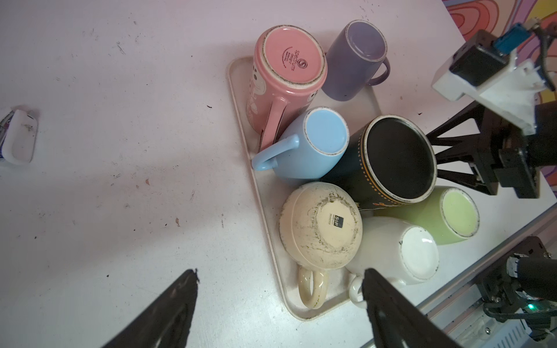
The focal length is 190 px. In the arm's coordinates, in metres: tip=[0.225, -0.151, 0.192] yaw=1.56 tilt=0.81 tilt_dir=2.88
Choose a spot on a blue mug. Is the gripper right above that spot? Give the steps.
Blue mug: pixel (308, 150)
Going straight down, the gripper lands at: (244, 255)
Offset right in the picture ≈ 0.054 m
Offset up in the picture ≈ 0.104 m
Picture right, in the arm's axes = (cos(yaw), sin(yaw)) = (cos(1.56), sin(1.56)) = (0.011, 1.000)
Picture up, in the arm's axes = (-sin(yaw), cos(yaw)) = (-1.000, 0.011)
Move = offset right × picture right + offset up × picture up = 0.054 × (0.011, 1.000) + 0.104 × (-1.000, 0.011) = (-0.103, 0.055) m
New position = tip + move = (0.225, -0.151) + (-0.103, 0.055) = (0.122, -0.096) m
Length of the move = √((-0.103)² + 0.055²) = 0.117 m
Lined up (within 0.02 m)? 0.117 ≥ 0.02, so no
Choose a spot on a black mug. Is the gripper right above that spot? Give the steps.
Black mug: pixel (385, 169)
Going straight down, the gripper lands at: (244, 255)
Offset right in the picture ≈ 0.142 m
Offset up in the picture ≈ 0.088 m
Picture right, in the arm's axes = (cos(yaw), sin(yaw)) = (cos(1.56), sin(1.56)) = (0.011, 1.000)
Picture up, in the arm's axes = (-sin(yaw), cos(yaw)) = (-1.000, 0.011)
Move = offset right × picture right + offset up × picture up = 0.142 × (0.011, 1.000) + 0.088 × (-1.000, 0.011) = (-0.086, 0.143) m
New position = tip + move = (0.225, -0.151) + (-0.086, 0.143) = (0.139, -0.008) m
Length of the move = √((-0.086)² + 0.143²) = 0.167 m
Lined up (within 0.02 m)? 0.167 ≥ 0.02, so no
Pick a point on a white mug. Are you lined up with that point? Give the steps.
White mug: pixel (397, 249)
Going straight down, the gripper lands at: (244, 255)
Offset right in the picture ≈ 0.149 m
Offset up in the picture ≈ 0.009 m
Picture right, in the arm's axes = (cos(yaw), sin(yaw)) = (cos(1.56), sin(1.56)) = (0.011, 1.000)
Picture up, in the arm's axes = (-sin(yaw), cos(yaw)) = (-1.000, 0.011)
Move = offset right × picture right + offset up × picture up = 0.149 × (0.011, 1.000) + 0.009 × (-1.000, 0.011) = (-0.007, 0.149) m
New position = tip + move = (0.225, -0.151) + (-0.007, 0.149) = (0.218, -0.002) m
Length of the move = √((-0.007)² + 0.149²) = 0.149 m
Lined up (within 0.02 m)? 0.149 ≥ 0.02, so no
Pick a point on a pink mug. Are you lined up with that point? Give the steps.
Pink mug: pixel (289, 74)
Going straight down, the gripper lands at: (244, 255)
Offset right in the picture ≈ 0.028 m
Offset up in the picture ≈ 0.176 m
Picture right, in the arm's axes = (cos(yaw), sin(yaw)) = (cos(1.56), sin(1.56)) = (0.011, 1.000)
Picture up, in the arm's axes = (-sin(yaw), cos(yaw)) = (-1.000, 0.011)
Move = offset right × picture right + offset up × picture up = 0.028 × (0.011, 1.000) + 0.176 × (-1.000, 0.011) = (-0.176, 0.030) m
New position = tip + move = (0.225, -0.151) + (-0.176, 0.030) = (0.049, -0.121) m
Length of the move = √((-0.176)² + 0.030²) = 0.179 m
Lined up (within 0.02 m)? 0.179 ≥ 0.02, so no
